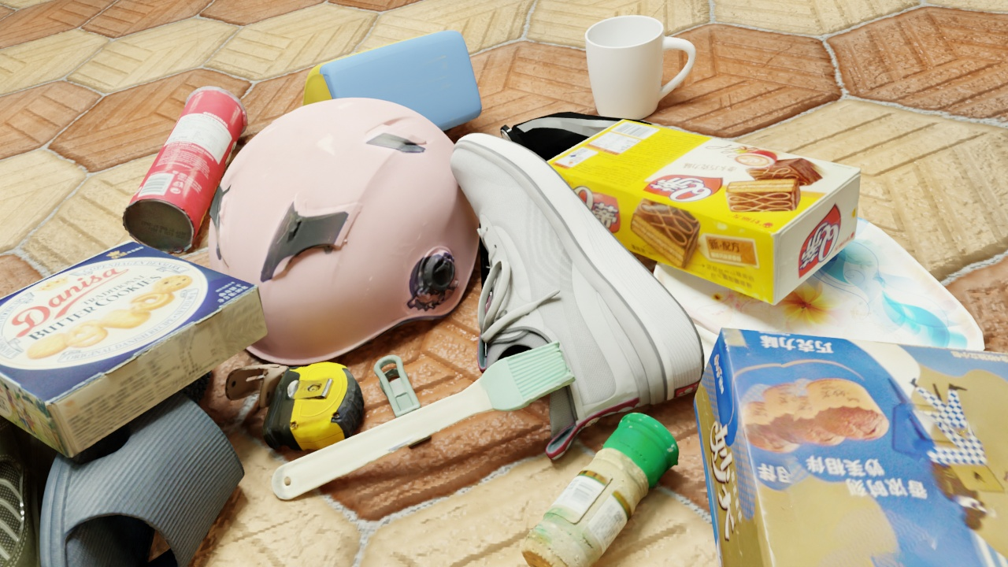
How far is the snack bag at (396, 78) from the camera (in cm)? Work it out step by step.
Edge pixels: (303, 103), (470, 61)
True span across the view ~ 19.6 cm
Apparent span = sqrt((470 - 303)**2 + (103 - 61)**2) = 172 px
Focal length ~ 720 px
Depth = focal length * true span / apparent span = 720 * 19.6 / 172 = 82.0 cm
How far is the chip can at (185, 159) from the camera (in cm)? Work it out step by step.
Edge pixels: (221, 88), (150, 247)
True span across the view ~ 18.9 cm
Apparent span = sqrt((221 - 150)**2 + (247 - 88)**2) = 174 px
Depth = focal length * true span / apparent span = 720 * 18.9 / 174 = 78.2 cm
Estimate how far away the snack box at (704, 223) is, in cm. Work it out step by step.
Edge pixels: (548, 162), (856, 229)
True span across the view ~ 25.6 cm
Apparent span = sqrt((856 - 548)**2 + (229 - 162)**2) = 315 px
Depth = focal length * true span / apparent span = 720 * 25.6 / 315 = 58.5 cm
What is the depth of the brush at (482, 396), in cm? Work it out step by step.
Edge pixels: (272, 478), (565, 361)
True span across the view ~ 20.6 cm
Apparent span = sqrt((565 - 272)**2 + (478 - 361)**2) = 315 px
Depth = focal length * true span / apparent span = 720 * 20.6 / 315 = 47.1 cm
